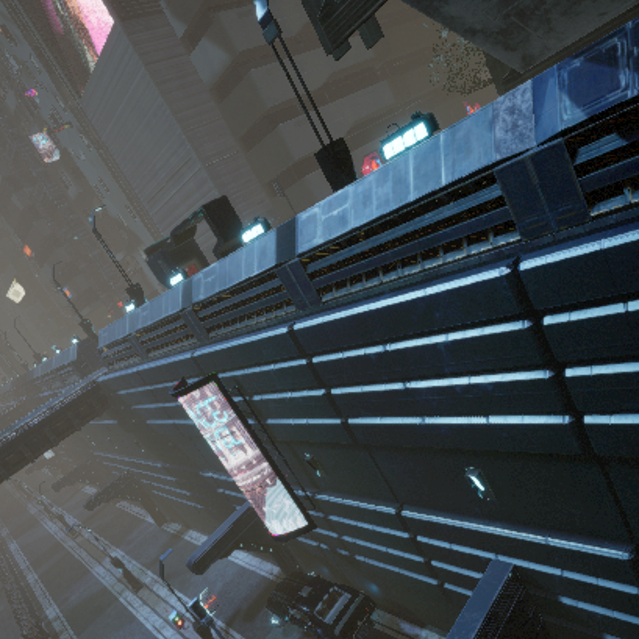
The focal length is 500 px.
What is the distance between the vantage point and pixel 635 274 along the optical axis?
21.1ft

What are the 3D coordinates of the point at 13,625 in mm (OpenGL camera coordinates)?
(-21247, -21294, -32853)

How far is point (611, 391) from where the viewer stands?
24.4ft

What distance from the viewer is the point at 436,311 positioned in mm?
8908

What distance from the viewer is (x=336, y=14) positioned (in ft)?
37.2

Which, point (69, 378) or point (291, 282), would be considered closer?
point (291, 282)

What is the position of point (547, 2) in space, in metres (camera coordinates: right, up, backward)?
(5.52, 7.58, -12.89)

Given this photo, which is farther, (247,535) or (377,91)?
(377,91)

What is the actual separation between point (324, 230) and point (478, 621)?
900 cm

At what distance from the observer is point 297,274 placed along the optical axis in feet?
38.2

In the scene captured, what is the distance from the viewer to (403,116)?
38.8 m

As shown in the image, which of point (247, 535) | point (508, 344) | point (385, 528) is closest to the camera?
point (508, 344)

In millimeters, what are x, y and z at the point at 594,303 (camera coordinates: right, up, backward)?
(3944, 193, -7194)

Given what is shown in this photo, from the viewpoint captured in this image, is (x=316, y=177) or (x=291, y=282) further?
(x=316, y=177)

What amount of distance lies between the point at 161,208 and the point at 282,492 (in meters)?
24.1

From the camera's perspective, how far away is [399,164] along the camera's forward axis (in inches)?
359

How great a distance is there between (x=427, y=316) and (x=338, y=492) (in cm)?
893

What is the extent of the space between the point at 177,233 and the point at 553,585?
16.7m

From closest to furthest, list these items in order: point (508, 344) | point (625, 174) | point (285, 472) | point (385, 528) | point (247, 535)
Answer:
point (625, 174) < point (508, 344) < point (385, 528) < point (285, 472) < point (247, 535)

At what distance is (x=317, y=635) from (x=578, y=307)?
1521 centimetres

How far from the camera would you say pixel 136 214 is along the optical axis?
41.4m

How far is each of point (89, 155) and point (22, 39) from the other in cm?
848

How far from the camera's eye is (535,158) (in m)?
7.02
